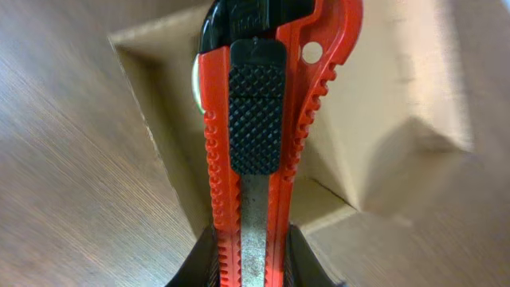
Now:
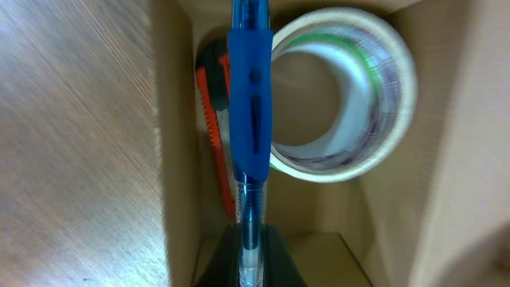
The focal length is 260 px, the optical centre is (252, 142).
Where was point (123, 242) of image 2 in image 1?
[120, 234]
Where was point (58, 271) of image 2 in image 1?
[68, 269]
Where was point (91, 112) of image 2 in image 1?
[82, 131]
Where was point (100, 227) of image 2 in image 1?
[99, 224]
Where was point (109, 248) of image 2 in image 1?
[109, 240]
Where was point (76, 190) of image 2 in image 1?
[77, 195]
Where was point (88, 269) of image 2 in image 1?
[93, 263]
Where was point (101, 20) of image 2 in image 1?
[83, 63]
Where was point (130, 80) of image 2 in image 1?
[109, 103]
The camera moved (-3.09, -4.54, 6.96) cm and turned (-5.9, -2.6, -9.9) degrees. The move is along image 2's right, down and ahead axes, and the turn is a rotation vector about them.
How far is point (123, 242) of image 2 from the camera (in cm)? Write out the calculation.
Match in image 1: (120, 234)
Lens distortion: small
Without the rotation = (120, 234) rotated by (5.9, 2.6, 9.9) degrees = (127, 182)
Parallax in y = 182 − 242 = -60 px
Pixels from centre = 182 − 142 = 40 px
Depth = (focal length × move down − pixels from centre × move ahead) / parallax = (260 × (-4.54) − 40 × 6.96) / (-60) = (-1180.4 − 278.4) / (-60) = -1458.8 / (-60) = 24.3 cm
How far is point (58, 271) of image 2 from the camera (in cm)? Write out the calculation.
Match in image 1: (68, 269)
Lens distortion: small
Without the rotation = (68, 269) rotated by (5.9, 2.6, 9.9) degrees = (76, 204)
Parallax in y = 204 − 271 = -67 px
Pixels from centre = 204 − 142 = 62 px
Depth = (focal length × move down − pixels from centre × move ahead) / parallax = (260 × (-4.54) − 62 × 6.96) / (-67) = (-1180.4 − 431.52) / (-67) = -1611.92 / (-67) = 24.1 cm
